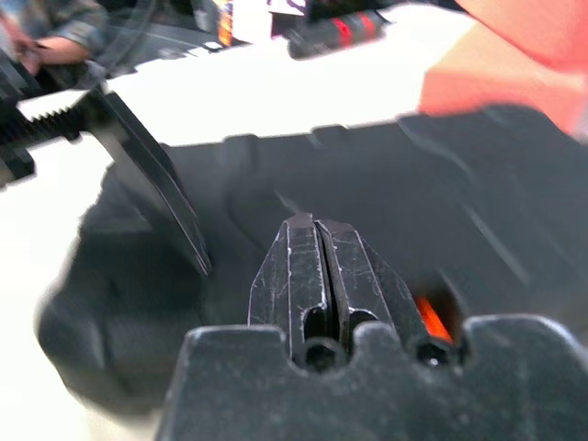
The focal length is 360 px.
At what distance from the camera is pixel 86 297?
124mm

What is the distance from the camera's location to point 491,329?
0.05m

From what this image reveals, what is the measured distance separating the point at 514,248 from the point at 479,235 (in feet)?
0.04

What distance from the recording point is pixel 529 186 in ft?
0.57

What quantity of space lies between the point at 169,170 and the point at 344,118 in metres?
0.24

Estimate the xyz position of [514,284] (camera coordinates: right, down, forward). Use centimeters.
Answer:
(7.6, 2.3, 12.5)

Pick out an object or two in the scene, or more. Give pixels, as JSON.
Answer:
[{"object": "small orange latch", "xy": [430, 314]}]

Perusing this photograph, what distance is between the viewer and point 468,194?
17.0 cm

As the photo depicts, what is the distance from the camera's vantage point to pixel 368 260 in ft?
0.24

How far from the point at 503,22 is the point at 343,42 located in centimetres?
27.1

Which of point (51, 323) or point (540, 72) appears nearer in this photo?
point (51, 323)

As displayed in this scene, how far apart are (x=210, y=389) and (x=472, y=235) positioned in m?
0.13

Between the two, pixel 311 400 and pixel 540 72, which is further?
pixel 540 72

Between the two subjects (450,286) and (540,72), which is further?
(540,72)

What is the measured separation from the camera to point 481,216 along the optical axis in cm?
15.9

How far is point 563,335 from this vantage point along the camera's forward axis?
52 millimetres

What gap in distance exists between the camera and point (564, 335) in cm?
5.2

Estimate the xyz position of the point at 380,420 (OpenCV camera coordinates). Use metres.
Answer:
(0.010, 0.023, 0.041)
